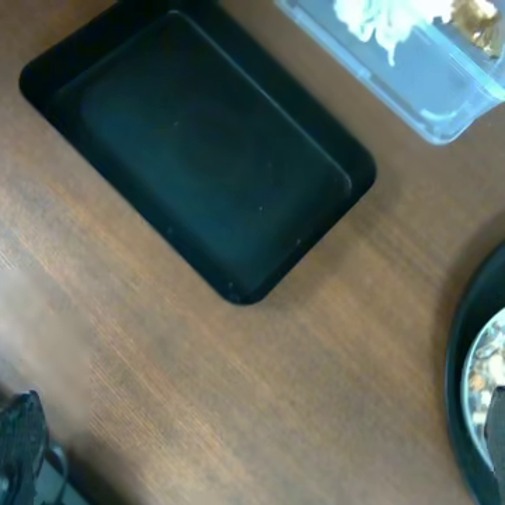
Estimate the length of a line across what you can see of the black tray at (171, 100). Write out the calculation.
True size: about 19.7 cm
Edge pixels: (127, 198), (269, 57)
Size in the image = sqrt((269 - 127)^2 + (198 - 57)^2) = 200 px
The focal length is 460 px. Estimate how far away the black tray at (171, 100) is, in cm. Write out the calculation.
Depth = focal length * true size / size in the image = 460 * 19.7 / 200 = 45.3 cm
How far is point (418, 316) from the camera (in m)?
0.434
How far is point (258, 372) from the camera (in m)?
0.396
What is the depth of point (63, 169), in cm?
39.7
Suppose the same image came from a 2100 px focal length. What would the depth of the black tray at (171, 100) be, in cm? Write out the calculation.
Depth = focal length * true size / size in the image = 2100 * 19.7 / 200 = 206.8 cm
